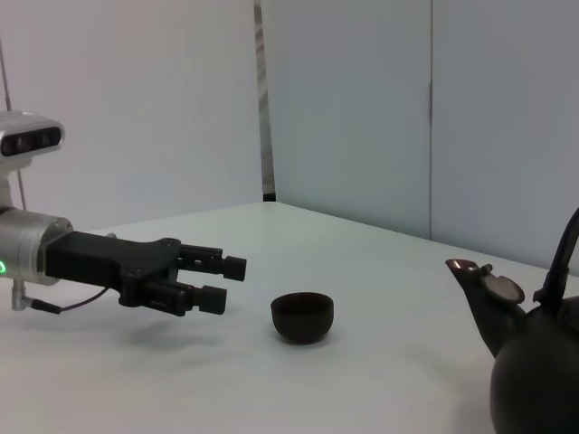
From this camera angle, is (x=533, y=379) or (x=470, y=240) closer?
(x=533, y=379)

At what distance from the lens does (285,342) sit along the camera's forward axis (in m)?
0.442

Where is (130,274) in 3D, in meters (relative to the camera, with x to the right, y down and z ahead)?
(-0.120, 0.041, 0.400)

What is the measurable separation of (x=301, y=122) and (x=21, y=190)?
445mm

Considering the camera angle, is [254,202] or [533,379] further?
[254,202]

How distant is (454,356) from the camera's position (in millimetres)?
411

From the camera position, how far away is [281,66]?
95.3 cm

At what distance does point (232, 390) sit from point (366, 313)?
6.48 inches

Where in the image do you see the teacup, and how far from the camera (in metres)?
(302,316), 0.422 metres

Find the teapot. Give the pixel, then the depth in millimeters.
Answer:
(536, 362), 253 millimeters

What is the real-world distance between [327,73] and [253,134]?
0.623 feet

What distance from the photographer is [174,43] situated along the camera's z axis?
2.828 feet

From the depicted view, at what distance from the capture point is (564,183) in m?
0.569

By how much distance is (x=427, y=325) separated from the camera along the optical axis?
466 mm

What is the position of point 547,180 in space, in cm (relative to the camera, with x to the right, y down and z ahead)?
(26.6, -4.0, 58.3)

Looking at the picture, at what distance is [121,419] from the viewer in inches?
13.56

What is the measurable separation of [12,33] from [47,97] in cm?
9.0

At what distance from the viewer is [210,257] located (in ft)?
1.553

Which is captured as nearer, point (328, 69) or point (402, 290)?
point (402, 290)
